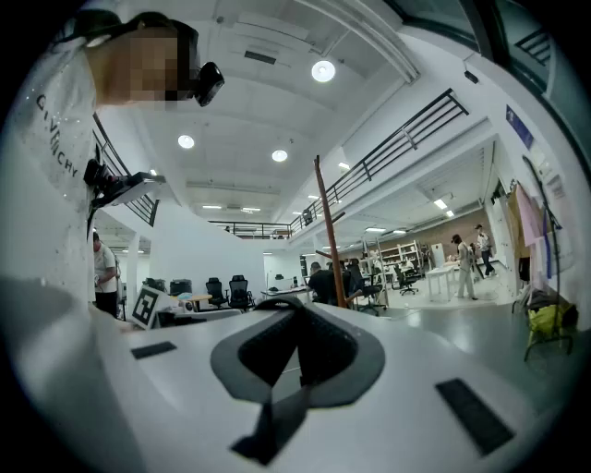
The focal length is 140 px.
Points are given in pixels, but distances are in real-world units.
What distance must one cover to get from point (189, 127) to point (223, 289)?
20.122 ft

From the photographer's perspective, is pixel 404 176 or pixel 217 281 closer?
pixel 404 176

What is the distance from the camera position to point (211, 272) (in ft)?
13.95

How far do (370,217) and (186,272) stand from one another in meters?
6.67

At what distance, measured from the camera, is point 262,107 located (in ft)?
12.10

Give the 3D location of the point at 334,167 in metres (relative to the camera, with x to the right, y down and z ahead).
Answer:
(1.592, -2.995, 5.806)

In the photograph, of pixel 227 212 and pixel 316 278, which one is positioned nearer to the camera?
pixel 316 278

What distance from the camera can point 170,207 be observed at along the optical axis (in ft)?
13.60

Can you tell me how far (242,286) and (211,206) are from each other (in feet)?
22.59

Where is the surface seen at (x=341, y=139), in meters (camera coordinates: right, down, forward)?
(1.482, -3.340, 4.267)

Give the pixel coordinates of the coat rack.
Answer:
(329, 231)

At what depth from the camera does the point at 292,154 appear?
18.777 feet

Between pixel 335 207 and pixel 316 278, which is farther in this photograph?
pixel 335 207

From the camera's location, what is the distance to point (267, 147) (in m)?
5.30

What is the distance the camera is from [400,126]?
242.0 cm

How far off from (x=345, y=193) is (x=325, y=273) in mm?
2988

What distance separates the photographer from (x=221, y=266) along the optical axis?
4457mm

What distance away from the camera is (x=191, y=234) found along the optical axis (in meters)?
4.29
